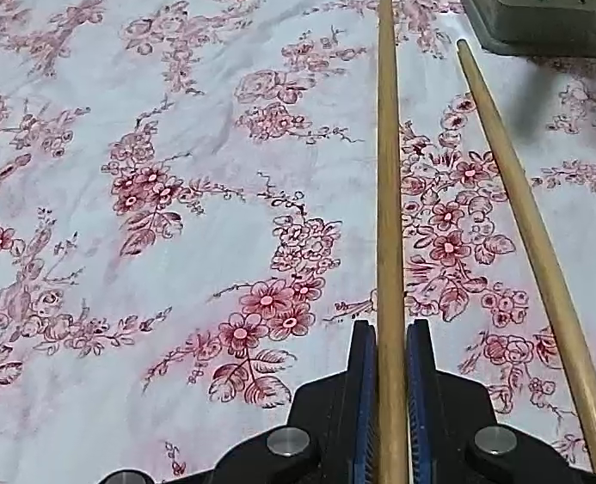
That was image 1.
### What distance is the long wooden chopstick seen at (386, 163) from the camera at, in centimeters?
16.8

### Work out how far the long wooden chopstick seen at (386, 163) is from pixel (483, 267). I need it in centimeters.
4.7

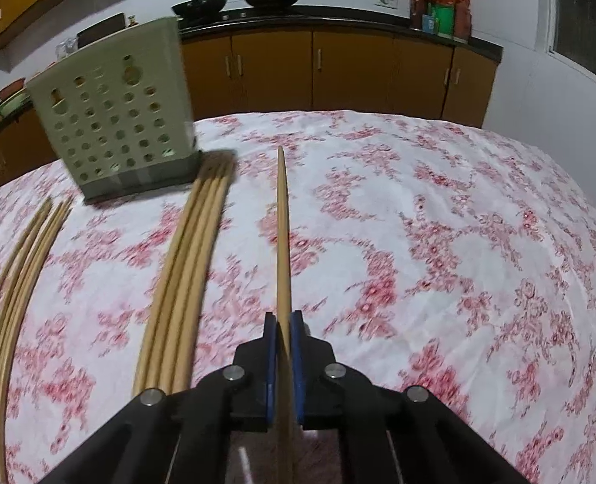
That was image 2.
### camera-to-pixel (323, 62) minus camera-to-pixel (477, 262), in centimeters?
95.5

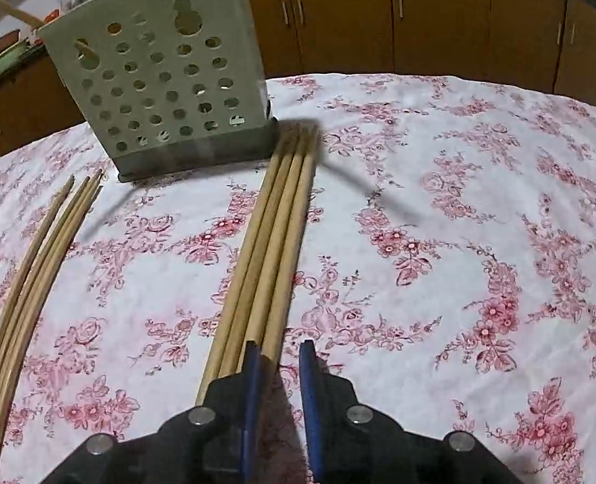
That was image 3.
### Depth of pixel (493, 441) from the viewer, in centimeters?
9.7

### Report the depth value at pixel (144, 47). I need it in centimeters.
16.2

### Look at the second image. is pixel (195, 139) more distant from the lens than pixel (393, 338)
Yes.

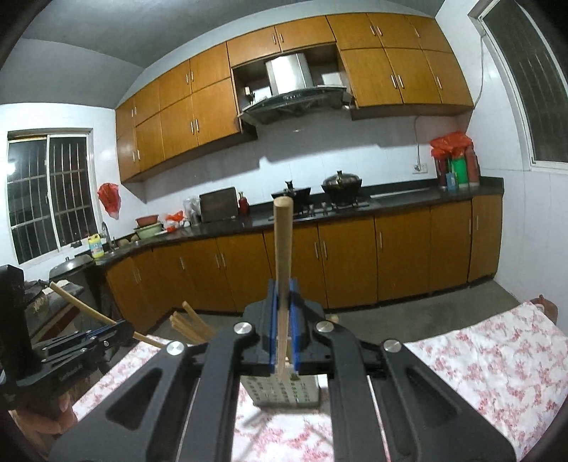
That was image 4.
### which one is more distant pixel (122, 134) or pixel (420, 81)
pixel (122, 134)

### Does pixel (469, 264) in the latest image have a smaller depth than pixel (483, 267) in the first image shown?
No.

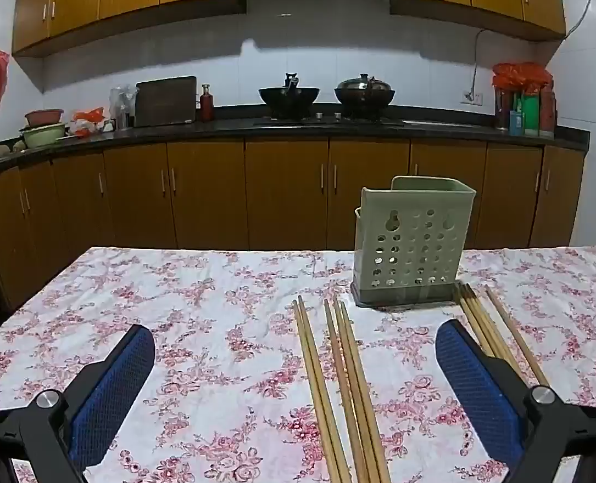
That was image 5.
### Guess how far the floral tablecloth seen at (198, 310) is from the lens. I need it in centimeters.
38.9

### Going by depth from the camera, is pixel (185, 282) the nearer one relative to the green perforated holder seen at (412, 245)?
No.

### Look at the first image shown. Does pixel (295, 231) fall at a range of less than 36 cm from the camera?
Yes.

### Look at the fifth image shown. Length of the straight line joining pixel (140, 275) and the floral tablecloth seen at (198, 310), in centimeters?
14.2

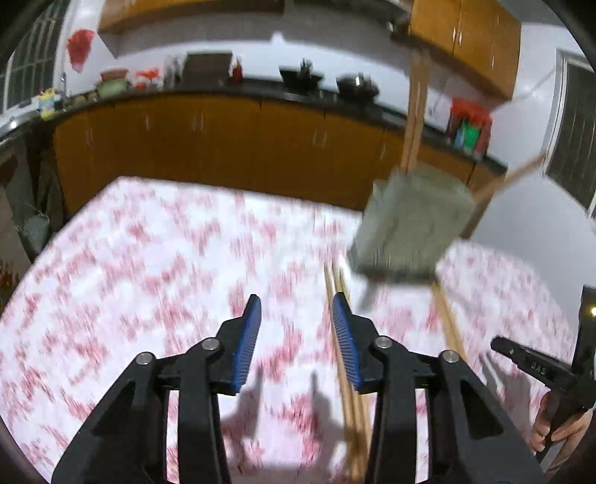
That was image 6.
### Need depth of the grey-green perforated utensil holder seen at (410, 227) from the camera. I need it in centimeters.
24.3

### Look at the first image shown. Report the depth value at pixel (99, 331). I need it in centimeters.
14.2

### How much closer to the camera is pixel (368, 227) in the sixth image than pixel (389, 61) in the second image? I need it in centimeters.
84.6

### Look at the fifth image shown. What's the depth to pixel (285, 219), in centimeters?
162.5

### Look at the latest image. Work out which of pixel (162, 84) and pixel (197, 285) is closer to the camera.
pixel (197, 285)

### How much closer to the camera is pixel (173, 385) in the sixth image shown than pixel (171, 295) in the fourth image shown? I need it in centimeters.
183.9

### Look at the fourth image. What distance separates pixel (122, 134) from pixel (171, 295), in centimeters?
193.6

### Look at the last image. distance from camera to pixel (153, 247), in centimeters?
25.6

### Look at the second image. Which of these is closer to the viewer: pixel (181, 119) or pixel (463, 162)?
pixel (181, 119)

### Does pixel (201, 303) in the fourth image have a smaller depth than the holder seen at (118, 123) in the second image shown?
No.

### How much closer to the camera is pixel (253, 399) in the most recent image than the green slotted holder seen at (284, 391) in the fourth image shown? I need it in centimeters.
14.6

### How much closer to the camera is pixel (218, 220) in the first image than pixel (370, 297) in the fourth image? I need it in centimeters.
132.4

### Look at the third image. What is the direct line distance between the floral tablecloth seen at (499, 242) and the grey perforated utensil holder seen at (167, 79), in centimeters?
22.0

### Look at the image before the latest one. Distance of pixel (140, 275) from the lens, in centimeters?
46.6

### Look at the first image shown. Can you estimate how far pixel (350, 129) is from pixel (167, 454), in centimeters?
12.0

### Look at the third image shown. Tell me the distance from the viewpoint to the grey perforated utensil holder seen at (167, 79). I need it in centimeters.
18.4

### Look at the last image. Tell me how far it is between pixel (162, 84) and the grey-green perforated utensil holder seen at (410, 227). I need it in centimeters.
219.5

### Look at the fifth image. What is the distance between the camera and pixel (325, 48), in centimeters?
182.3

